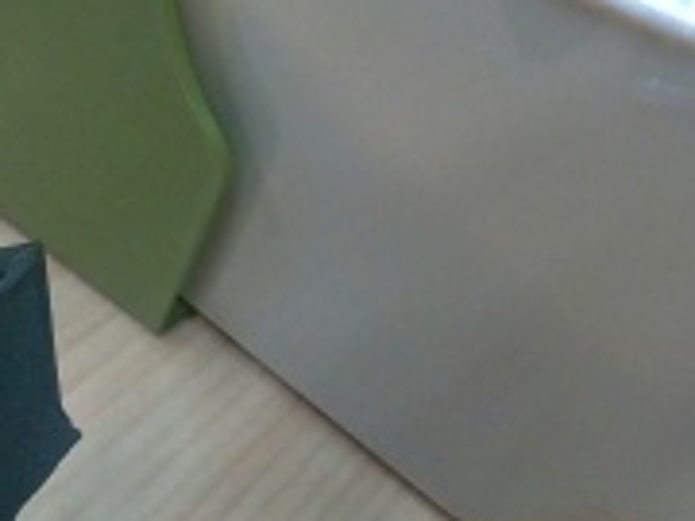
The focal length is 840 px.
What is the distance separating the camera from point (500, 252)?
98 mm

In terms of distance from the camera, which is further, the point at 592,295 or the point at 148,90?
the point at 148,90

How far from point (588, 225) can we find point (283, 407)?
0.347ft

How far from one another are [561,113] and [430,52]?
0.01m

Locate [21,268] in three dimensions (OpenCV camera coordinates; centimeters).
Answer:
(-3.4, 0.1, 8.7)

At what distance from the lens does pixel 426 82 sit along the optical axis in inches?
3.48

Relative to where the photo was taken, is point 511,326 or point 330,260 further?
point 330,260

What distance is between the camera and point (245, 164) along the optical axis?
0.446 ft

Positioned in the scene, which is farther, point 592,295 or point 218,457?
point 218,457

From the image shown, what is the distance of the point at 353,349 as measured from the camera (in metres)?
0.15

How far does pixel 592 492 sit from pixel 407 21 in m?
0.07

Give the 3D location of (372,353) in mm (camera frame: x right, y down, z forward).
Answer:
(4, 16, 146)

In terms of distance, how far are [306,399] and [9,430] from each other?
0.10m

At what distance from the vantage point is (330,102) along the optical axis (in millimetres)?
108

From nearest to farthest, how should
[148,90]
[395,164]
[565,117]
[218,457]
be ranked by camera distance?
[565,117] → [395,164] → [148,90] → [218,457]

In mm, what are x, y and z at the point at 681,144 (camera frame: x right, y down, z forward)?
(29, -10, 74)

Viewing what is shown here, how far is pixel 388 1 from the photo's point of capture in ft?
0.28

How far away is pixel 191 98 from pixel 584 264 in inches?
2.56

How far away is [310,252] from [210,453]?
55 mm

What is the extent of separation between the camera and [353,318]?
0.14 metres

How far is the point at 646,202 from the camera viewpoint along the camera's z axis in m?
0.08

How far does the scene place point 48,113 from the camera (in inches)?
6.27

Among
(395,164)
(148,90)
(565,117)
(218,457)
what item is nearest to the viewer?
(565,117)
